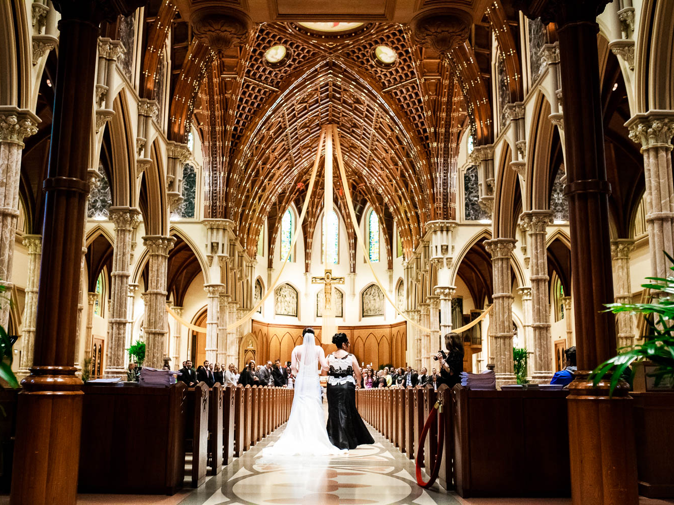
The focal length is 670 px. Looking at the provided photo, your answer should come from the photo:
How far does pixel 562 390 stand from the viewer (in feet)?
18.3

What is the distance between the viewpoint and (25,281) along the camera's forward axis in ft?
65.5

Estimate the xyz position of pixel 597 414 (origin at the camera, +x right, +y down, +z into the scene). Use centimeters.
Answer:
(165, 103, 425)

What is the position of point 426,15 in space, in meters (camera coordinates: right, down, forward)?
(1.03, -2.74, 7.73)

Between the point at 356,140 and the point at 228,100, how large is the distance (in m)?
10.1

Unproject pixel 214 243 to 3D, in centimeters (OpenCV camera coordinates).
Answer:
(-423, -32, 2297)

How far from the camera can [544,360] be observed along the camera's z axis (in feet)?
41.0

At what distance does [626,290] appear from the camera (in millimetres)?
18773

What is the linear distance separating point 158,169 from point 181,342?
17.6m

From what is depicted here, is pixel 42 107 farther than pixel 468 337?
No

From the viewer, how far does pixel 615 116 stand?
17.1m

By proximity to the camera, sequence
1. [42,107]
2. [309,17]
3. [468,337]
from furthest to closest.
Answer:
[468,337] > [42,107] > [309,17]

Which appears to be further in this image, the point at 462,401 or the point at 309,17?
the point at 309,17

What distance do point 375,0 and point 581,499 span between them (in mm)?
5566

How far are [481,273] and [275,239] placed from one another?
12058mm

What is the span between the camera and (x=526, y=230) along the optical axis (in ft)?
44.5

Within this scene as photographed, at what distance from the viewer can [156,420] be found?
5657mm

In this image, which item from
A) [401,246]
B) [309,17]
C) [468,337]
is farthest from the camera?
[401,246]

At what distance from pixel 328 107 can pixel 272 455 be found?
2238 cm

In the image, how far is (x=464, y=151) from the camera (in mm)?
24791

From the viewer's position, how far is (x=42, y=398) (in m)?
4.11

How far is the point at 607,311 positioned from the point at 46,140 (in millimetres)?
16654

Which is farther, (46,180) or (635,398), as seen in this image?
(635,398)
